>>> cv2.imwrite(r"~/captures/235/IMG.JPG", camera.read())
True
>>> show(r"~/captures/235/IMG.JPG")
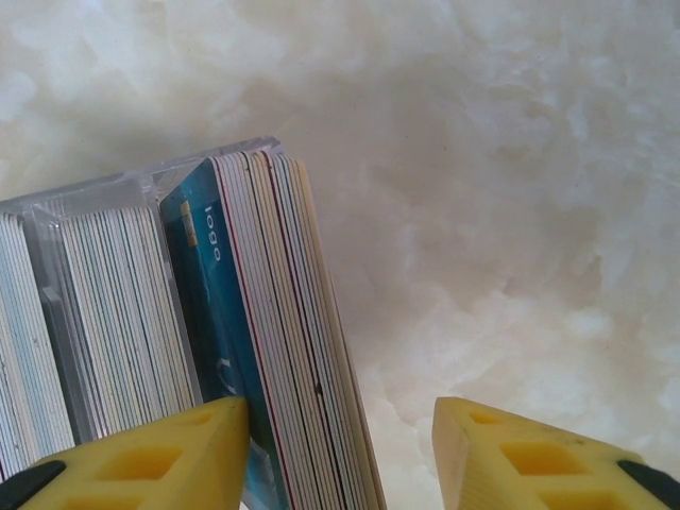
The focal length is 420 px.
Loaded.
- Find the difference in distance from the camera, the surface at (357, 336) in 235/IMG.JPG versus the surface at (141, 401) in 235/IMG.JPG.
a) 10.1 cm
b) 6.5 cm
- b
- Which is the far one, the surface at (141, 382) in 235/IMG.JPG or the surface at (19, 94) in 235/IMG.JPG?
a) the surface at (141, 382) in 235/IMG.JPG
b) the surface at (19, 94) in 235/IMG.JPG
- b
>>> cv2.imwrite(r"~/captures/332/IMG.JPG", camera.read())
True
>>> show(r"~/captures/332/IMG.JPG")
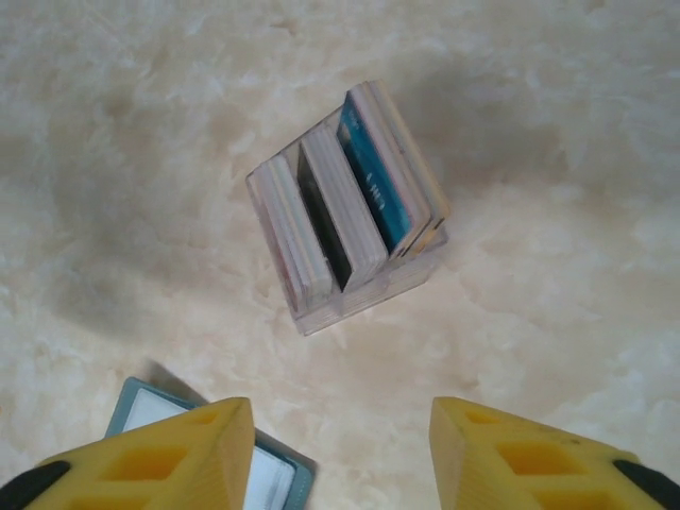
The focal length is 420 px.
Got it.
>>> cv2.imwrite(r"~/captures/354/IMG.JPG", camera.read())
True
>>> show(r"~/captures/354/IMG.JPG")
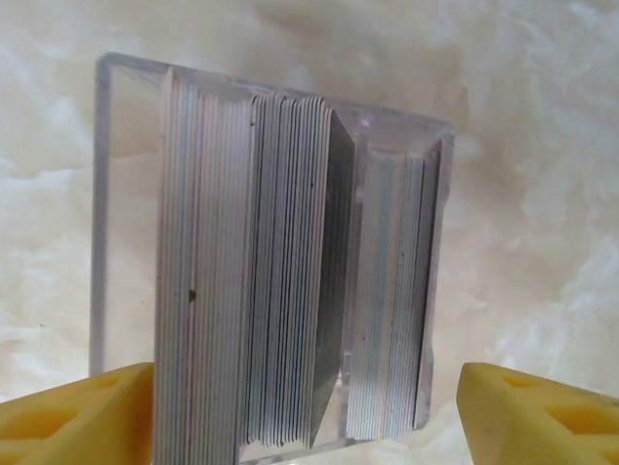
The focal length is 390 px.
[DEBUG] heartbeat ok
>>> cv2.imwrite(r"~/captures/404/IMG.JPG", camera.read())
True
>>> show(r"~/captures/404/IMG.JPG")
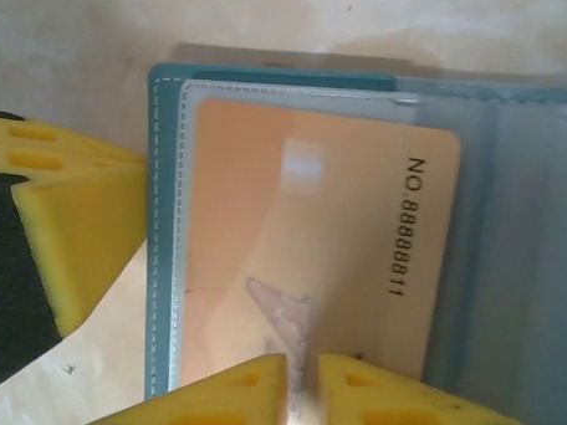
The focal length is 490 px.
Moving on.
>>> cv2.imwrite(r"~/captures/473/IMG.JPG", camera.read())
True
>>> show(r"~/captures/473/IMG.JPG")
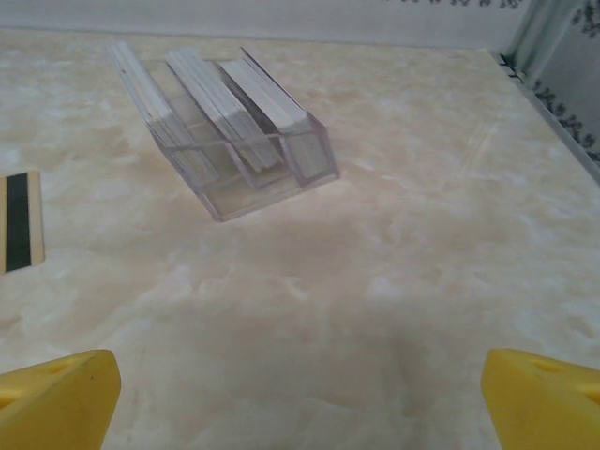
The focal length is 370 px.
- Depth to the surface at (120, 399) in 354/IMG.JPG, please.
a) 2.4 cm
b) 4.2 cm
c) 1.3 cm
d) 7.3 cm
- d
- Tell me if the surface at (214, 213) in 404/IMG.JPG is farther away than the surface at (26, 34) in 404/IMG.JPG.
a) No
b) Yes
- a
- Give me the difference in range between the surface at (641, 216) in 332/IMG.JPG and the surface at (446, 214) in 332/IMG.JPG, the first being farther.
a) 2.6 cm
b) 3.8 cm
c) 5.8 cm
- b
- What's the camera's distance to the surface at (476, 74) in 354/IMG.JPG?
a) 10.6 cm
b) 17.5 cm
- b
